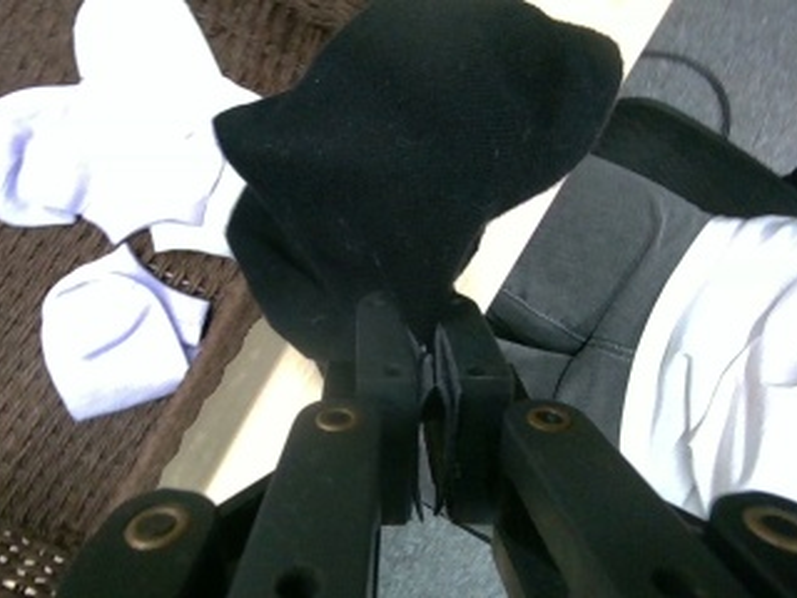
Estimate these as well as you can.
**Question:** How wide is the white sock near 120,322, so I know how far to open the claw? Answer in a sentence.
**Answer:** I'd put it at 9.9 cm.

